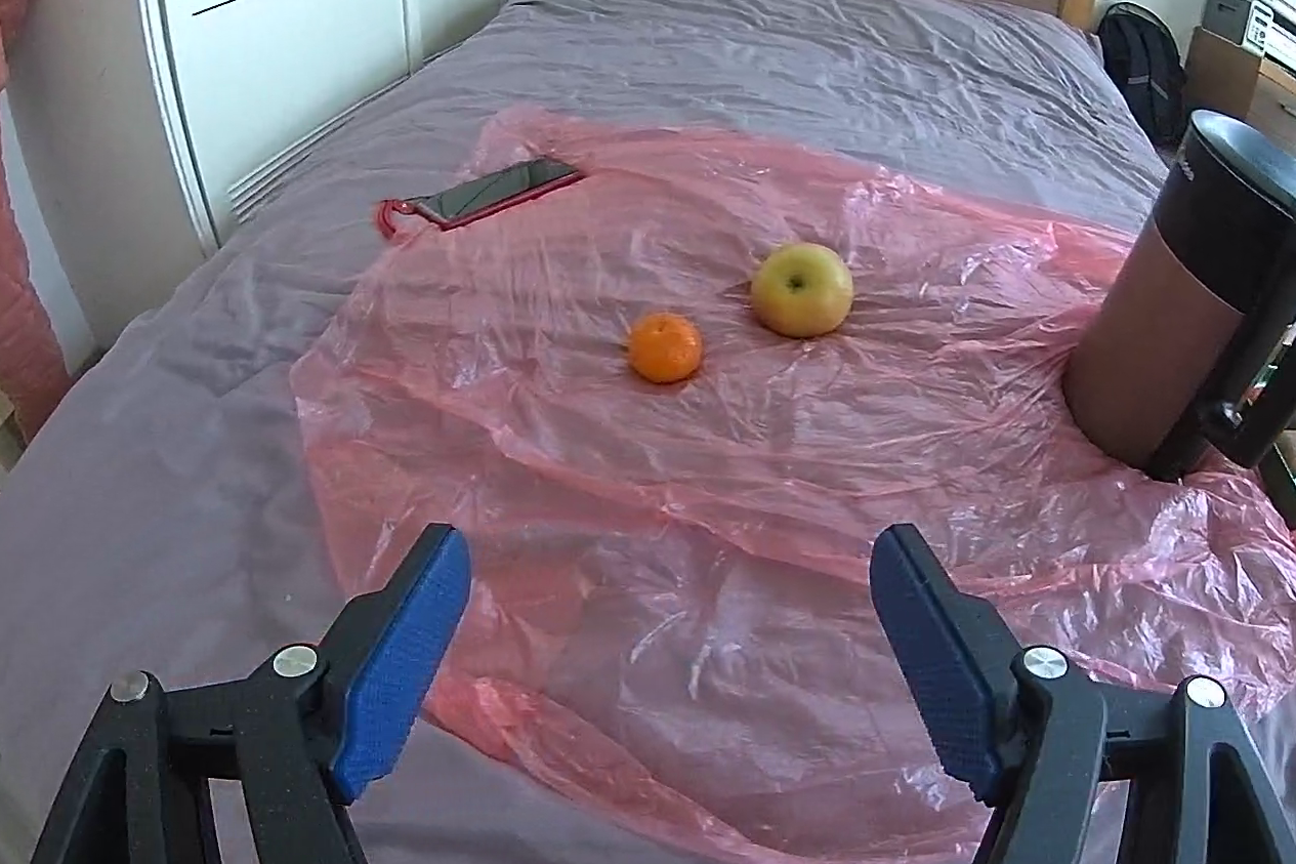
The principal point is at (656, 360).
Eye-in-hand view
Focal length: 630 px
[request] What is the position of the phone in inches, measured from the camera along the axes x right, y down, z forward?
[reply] [-6.2, -6.5, 22.7]
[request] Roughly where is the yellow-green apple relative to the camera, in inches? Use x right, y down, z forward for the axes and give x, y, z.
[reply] [3.7, -2.0, 16.2]
